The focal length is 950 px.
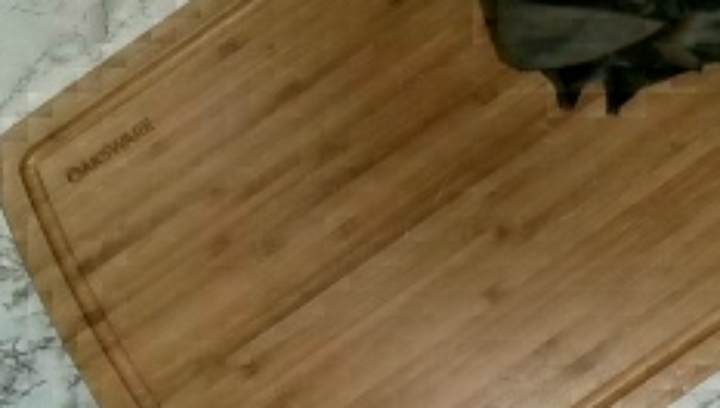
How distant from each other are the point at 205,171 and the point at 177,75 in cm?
5.2

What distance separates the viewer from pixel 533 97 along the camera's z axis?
45.9 centimetres

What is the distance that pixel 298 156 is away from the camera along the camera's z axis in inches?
18.56

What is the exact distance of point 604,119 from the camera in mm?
452

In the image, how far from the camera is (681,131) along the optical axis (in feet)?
1.462

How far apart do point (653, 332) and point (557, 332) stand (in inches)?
1.73

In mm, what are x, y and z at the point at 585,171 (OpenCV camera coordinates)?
(107, -16, 449)

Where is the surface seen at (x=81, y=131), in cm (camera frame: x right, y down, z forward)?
(-13.9, -3.6, 49.2)

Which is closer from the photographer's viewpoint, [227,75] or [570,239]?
[570,239]

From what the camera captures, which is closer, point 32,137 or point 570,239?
point 570,239

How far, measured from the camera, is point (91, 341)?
47.0 cm

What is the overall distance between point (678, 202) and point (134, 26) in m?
0.286

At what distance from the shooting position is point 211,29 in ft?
1.614

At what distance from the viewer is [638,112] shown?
0.450m

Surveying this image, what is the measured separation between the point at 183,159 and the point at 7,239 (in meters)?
0.099

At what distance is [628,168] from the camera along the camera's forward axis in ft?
1.464

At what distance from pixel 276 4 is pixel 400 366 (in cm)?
19.1

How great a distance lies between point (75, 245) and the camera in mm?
481

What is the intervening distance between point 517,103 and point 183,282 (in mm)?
184

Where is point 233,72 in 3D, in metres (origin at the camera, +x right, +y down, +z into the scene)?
(-0.063, -0.065, 0.484)

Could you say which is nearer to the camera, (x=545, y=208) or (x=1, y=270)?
(x=545, y=208)
